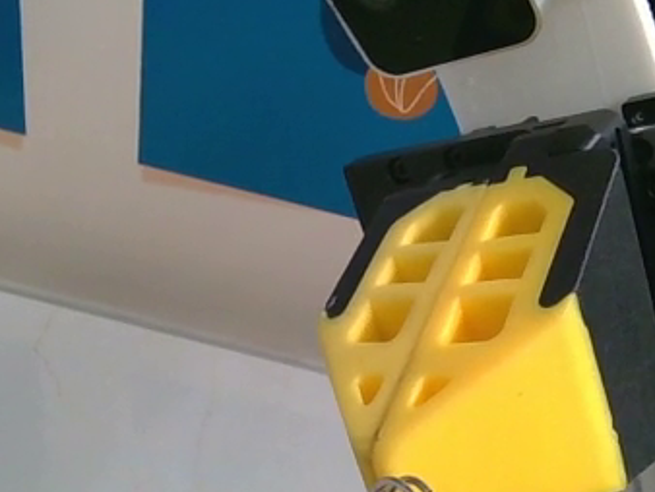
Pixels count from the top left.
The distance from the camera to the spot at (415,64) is 16.7 centimetres.
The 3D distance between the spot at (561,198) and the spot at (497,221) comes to 1.3 centimetres.
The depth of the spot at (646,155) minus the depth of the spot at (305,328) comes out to -62.7 centimetres.
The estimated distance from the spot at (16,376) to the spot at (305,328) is 26.3 centimetres.
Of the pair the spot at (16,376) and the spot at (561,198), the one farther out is the spot at (16,376).
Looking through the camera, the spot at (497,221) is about 13.6 centimetres away.
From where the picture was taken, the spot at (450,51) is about 16.0 centimetres away.
